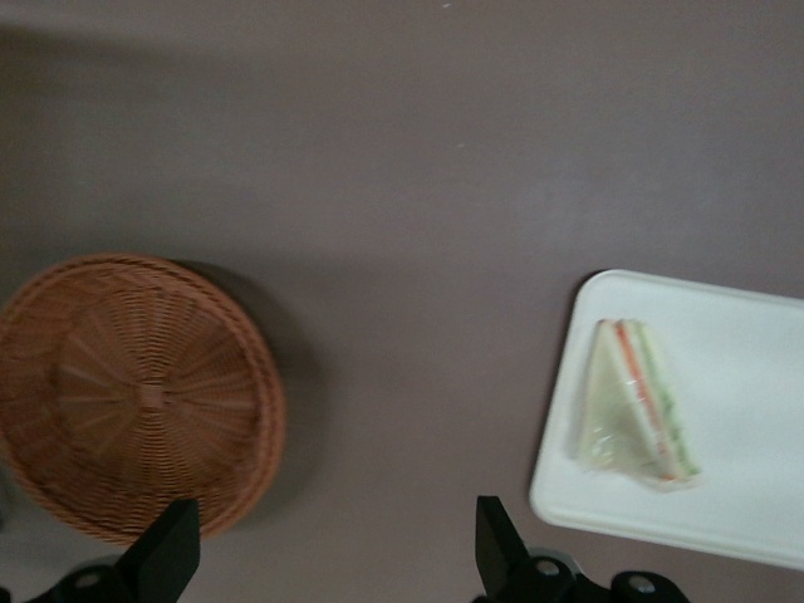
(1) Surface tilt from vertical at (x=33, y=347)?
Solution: 38°.
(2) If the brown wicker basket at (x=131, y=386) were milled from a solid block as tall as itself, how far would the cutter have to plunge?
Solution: 4.3 cm.
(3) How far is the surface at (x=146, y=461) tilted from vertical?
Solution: 84°.
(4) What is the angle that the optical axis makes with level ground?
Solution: 80°.
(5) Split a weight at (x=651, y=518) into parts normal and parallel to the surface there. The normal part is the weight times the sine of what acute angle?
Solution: 90°.
